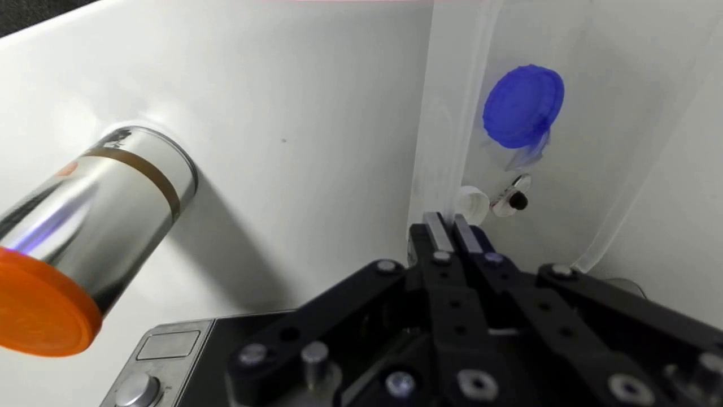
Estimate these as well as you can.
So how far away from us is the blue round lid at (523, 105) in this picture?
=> 223 millimetres
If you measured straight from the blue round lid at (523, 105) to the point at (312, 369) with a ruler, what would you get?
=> 197 millimetres
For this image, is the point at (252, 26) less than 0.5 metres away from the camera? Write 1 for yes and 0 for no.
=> 1
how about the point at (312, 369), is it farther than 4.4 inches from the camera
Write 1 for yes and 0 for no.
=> 0
